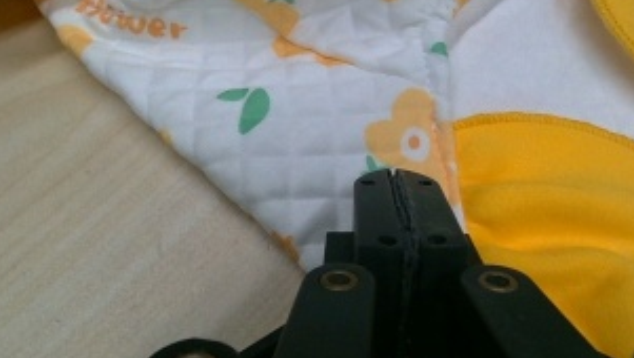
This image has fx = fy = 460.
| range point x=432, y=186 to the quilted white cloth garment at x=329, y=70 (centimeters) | 4.5 |
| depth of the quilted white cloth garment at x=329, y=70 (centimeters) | 12.0 |
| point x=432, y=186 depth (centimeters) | 9.3 |
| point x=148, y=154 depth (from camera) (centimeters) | 12.3 |
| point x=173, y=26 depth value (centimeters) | 12.5 |
